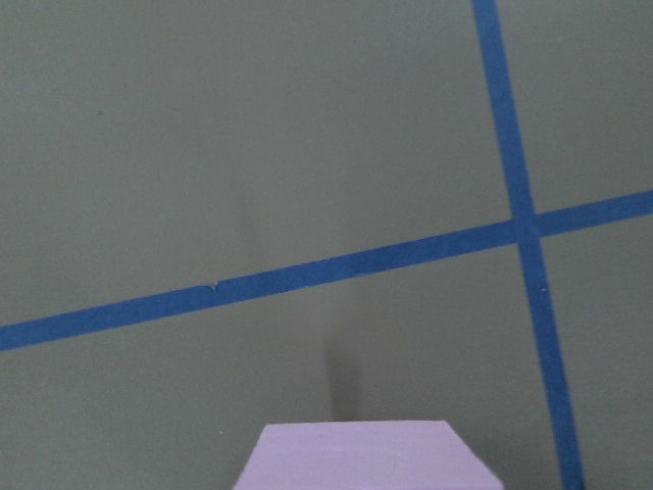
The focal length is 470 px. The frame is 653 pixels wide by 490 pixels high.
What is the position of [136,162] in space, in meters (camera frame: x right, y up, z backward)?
(-0.087, 0.038, -0.216)

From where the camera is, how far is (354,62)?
0.218 meters

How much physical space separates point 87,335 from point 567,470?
232 mm

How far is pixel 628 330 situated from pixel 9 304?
287 millimetres

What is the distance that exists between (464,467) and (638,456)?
0.149m

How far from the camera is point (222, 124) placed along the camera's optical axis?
21.7 cm

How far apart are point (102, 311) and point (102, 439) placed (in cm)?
5.9

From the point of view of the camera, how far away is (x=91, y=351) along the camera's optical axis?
0.216 meters

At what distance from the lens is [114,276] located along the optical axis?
21.6cm

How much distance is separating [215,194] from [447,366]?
13.3 centimetres

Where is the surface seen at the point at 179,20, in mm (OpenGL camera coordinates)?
(-67, 103, -215)

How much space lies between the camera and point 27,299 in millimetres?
215

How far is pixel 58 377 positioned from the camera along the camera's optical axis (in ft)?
0.708

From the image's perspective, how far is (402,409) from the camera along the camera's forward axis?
220 mm

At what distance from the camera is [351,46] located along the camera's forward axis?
21.8 centimetres

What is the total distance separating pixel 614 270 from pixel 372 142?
12.9cm

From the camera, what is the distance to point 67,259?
0.707 feet

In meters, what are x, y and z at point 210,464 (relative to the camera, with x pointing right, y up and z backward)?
(-0.053, -0.101, -0.219)
